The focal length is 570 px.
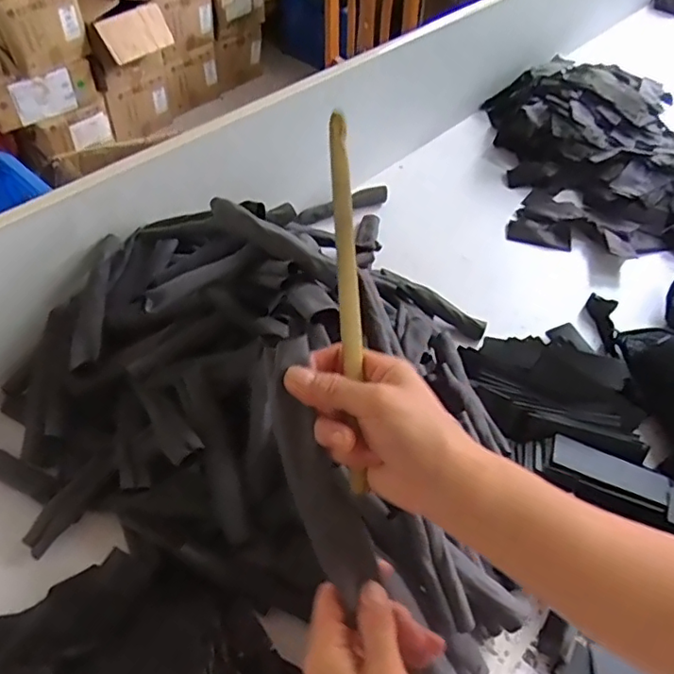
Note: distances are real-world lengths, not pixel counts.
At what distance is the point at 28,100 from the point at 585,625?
230.7 cm

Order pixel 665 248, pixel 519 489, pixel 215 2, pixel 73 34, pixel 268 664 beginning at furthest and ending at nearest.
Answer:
pixel 215 2 > pixel 73 34 > pixel 665 248 > pixel 268 664 > pixel 519 489

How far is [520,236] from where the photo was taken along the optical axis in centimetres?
106.4

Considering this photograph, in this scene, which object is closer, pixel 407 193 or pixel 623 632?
pixel 623 632

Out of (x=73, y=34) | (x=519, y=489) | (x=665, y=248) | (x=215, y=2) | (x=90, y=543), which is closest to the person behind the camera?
(x=519, y=489)

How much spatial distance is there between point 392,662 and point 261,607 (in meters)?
0.32

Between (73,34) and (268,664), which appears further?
(73,34)

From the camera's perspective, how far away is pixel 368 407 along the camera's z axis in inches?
13.46

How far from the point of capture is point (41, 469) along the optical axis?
70.7 centimetres

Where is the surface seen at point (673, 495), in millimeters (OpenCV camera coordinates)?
(419, 197, 713)

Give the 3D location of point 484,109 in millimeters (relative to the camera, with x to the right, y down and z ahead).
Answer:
(340, -523, 1319)

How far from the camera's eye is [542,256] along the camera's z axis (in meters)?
1.05

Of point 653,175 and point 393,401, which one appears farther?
point 653,175

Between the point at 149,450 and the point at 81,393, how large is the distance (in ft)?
0.36

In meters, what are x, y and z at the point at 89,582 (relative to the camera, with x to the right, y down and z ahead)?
(-0.257, 0.255, 0.594)

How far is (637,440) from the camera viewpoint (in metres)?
0.75

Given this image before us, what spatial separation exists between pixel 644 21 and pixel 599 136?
1.01 metres

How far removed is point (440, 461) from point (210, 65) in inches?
104.09

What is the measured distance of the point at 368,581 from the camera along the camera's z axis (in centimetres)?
37.3

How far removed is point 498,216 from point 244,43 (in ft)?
6.63

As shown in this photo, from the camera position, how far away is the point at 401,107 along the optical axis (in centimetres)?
142.9

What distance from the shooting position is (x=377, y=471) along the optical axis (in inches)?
13.95

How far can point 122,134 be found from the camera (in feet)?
7.81
